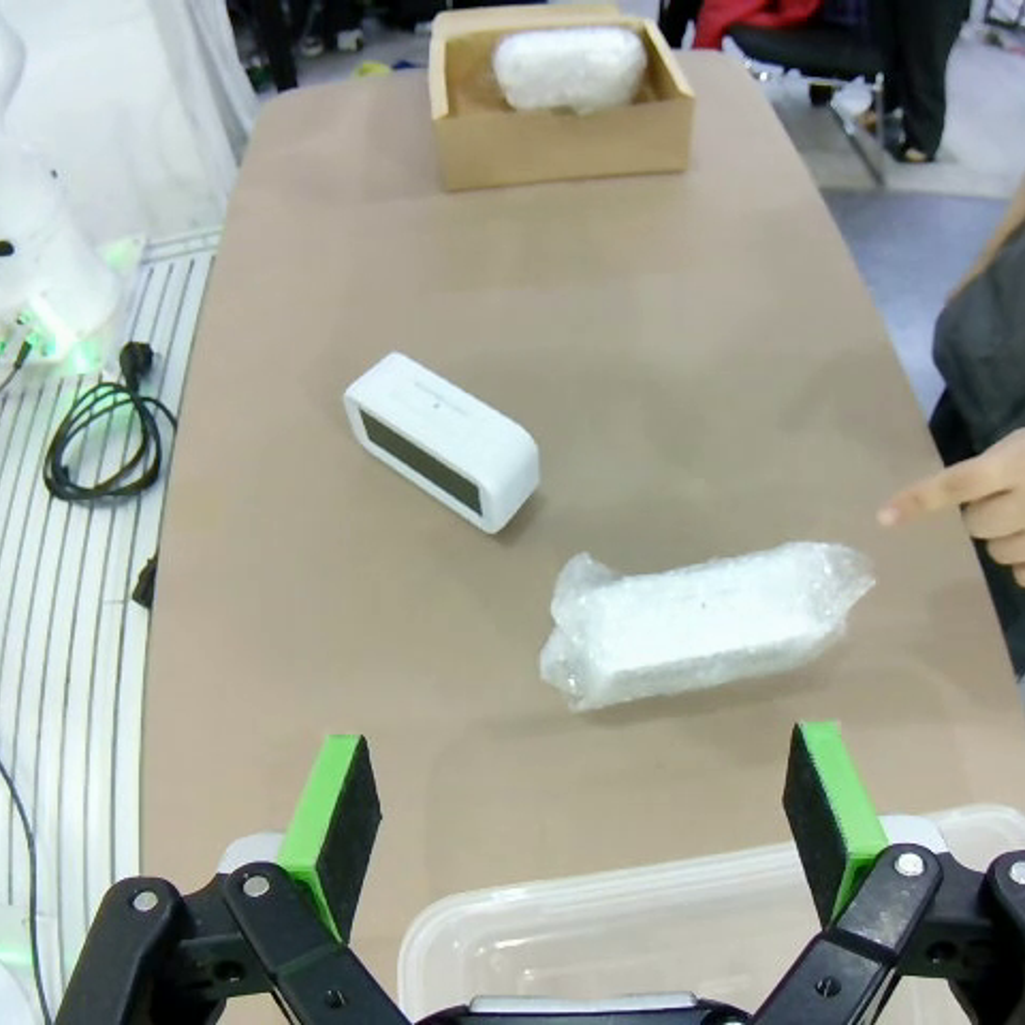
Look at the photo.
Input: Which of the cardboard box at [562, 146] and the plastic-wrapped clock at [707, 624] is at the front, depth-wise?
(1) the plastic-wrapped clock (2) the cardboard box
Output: (1)
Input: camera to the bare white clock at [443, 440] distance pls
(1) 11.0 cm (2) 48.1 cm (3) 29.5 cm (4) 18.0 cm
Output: (2)
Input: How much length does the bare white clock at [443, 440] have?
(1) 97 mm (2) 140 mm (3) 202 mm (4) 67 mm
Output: (2)
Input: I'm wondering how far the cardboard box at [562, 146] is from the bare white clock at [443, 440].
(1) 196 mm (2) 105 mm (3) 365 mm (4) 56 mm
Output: (3)
